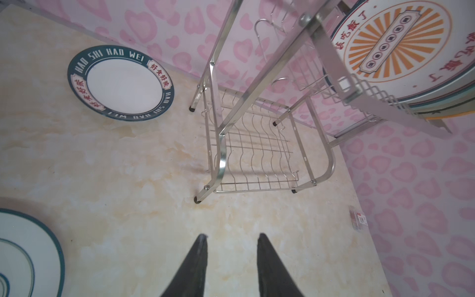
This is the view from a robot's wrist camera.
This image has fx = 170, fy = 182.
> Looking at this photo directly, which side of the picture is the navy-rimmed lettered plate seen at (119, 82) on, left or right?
Left
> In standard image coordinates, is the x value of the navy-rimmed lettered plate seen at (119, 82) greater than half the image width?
No
